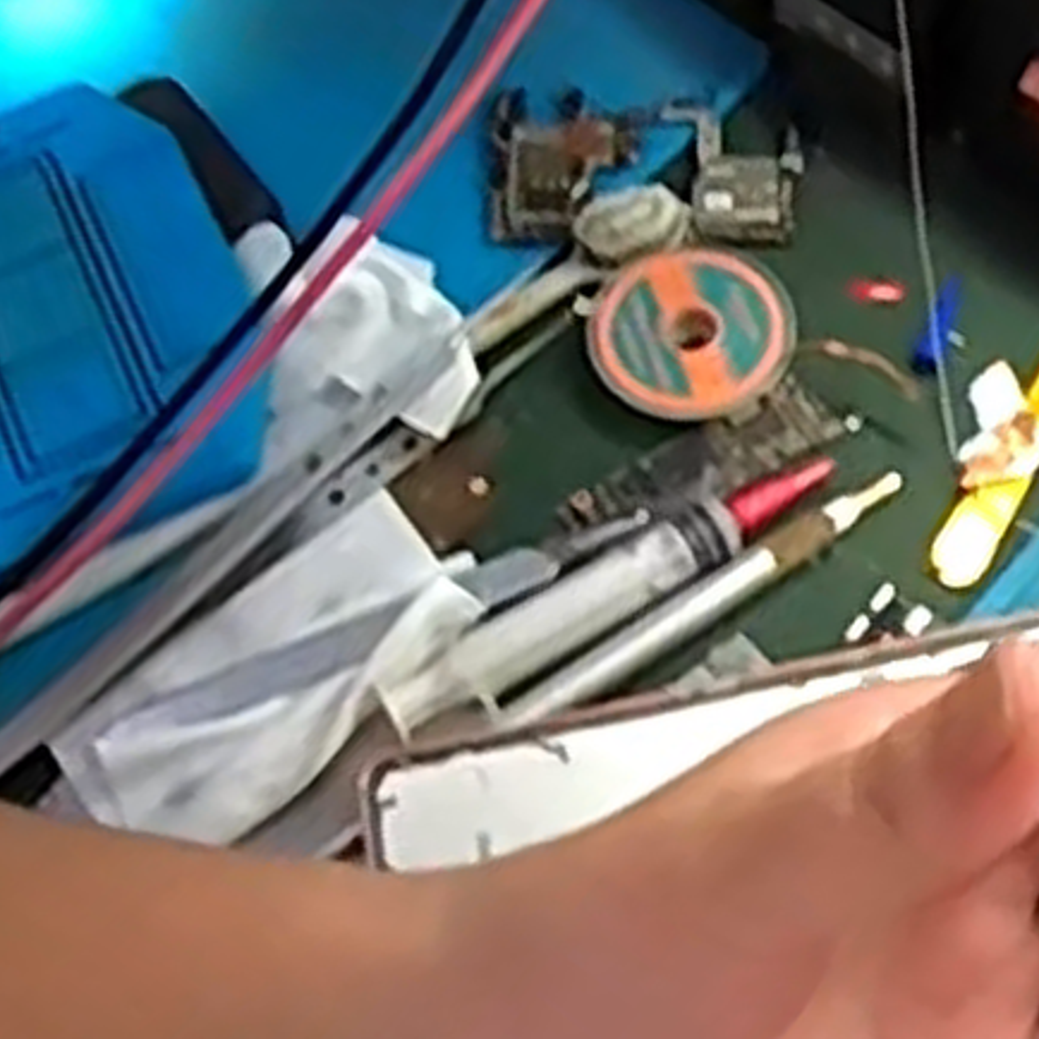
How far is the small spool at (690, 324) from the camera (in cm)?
39.8
